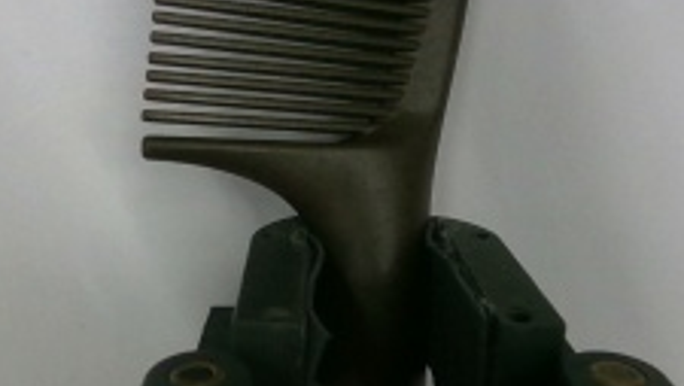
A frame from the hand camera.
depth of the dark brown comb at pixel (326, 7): 3 in
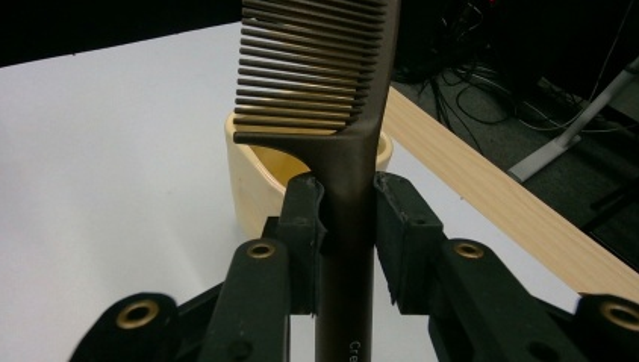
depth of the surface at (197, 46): 17 in
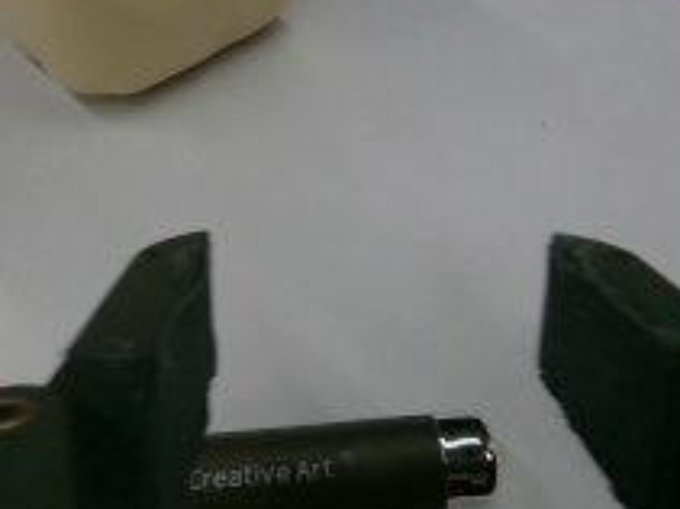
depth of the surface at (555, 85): 8 in
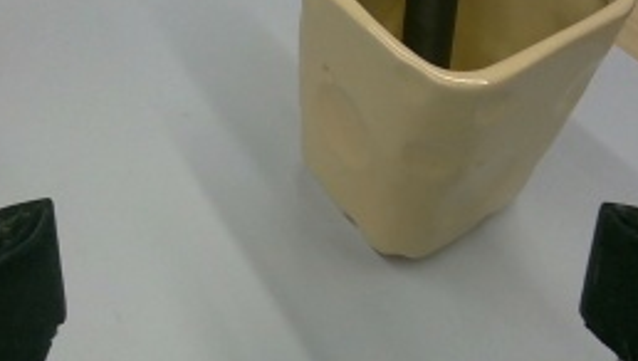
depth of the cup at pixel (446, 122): 6 in
